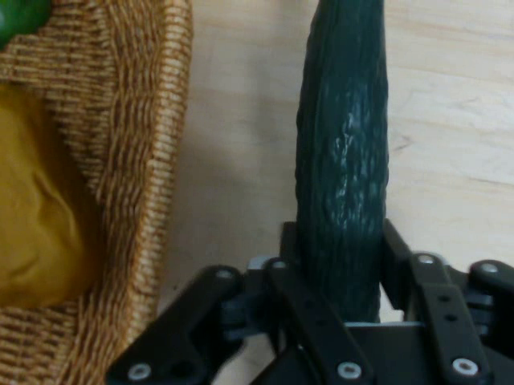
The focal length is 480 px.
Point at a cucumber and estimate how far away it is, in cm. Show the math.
Location: (341, 119)
Endpoints: (296, 159), (387, 161)
Span in pixels = sqrt((387 - 296)^2 + (161 - 159)^2) = 91 px
Real span ≈ 3.2 cm
Distance from the camera = focal length * real span / span in pixels = 480 * 3.2 / 91 = 16.9 cm
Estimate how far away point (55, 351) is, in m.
0.231
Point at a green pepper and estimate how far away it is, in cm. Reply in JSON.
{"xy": [22, 16], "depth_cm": 22.3}
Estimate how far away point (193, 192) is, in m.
0.241
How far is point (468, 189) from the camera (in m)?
0.241
